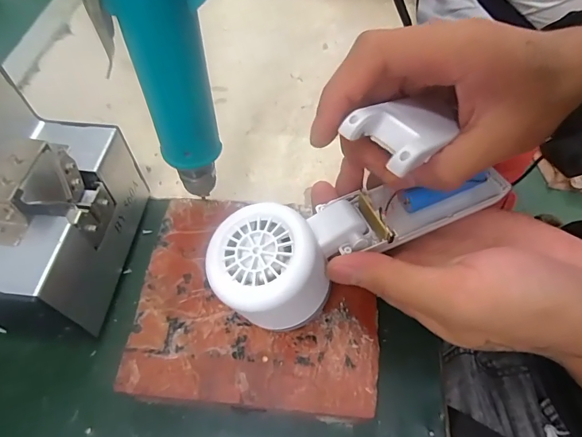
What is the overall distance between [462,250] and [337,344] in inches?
3.45

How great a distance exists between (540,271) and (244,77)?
337 mm

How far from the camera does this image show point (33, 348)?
271 mm

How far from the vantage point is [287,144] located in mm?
361

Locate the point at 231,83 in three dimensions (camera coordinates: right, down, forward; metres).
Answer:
(-0.061, -0.138, 0.413)

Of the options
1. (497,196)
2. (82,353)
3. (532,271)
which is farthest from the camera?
(82,353)

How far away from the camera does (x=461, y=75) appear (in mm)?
187

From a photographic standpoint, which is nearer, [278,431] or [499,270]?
[499,270]

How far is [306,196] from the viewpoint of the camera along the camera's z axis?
0.333 meters

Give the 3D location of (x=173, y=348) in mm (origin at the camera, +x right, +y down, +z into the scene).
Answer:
(-68, 75, 232)

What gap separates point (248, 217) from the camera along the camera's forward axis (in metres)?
0.208

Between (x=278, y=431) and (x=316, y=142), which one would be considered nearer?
(x=316, y=142)

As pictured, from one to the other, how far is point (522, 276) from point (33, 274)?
0.239m

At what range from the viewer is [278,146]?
1.184 ft

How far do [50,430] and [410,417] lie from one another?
8.65 inches

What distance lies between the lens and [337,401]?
214 mm

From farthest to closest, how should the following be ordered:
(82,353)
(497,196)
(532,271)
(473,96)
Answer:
(82,353), (497,196), (473,96), (532,271)

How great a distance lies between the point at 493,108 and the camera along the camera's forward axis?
0.647 ft

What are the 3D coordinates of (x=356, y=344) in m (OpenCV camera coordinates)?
(0.038, 0.072, 0.229)

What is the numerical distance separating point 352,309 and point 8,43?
1.254 m

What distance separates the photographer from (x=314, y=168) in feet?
1.134
